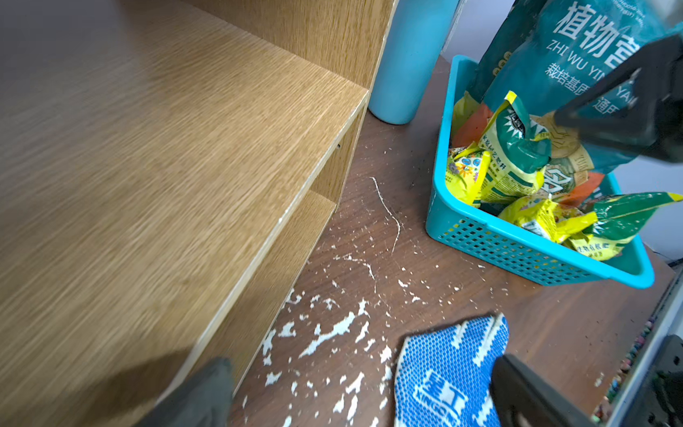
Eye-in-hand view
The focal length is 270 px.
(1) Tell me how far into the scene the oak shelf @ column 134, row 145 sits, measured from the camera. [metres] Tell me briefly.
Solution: Close to 0.154 m.
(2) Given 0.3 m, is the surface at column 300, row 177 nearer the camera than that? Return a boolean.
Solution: true
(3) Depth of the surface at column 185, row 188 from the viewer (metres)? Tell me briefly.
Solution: Approximately 0.145 m.
